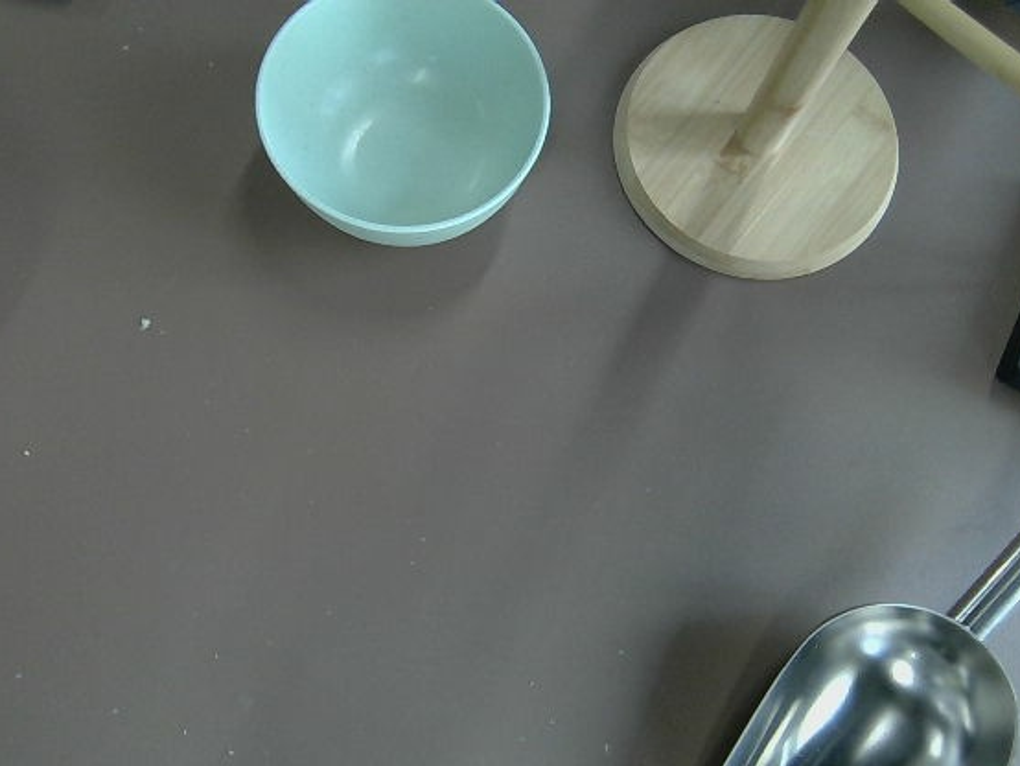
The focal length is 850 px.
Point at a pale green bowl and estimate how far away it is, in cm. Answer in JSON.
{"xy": [404, 109], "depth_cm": 43.6}
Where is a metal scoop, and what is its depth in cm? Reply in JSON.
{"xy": [879, 737], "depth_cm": 36.9}
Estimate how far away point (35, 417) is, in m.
0.407
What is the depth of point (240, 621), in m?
0.389
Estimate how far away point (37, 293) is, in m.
0.420
